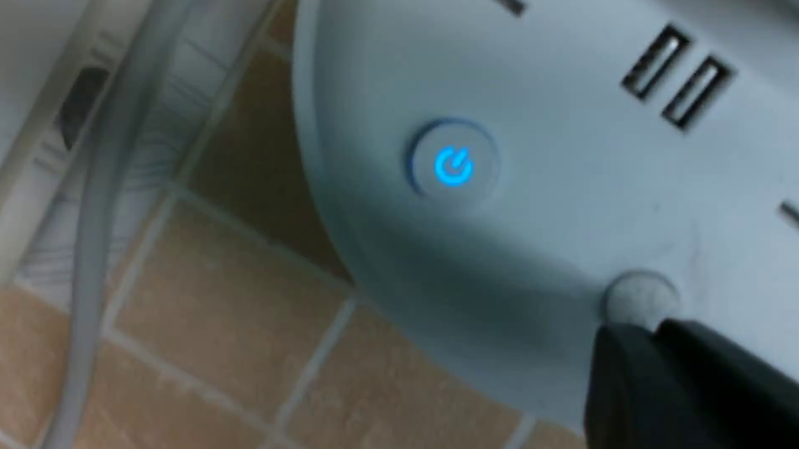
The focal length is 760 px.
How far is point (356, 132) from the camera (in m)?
0.135
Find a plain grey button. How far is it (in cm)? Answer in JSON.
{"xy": [640, 295], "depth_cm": 13.3}
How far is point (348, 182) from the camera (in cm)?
13.8
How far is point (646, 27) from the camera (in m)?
0.128
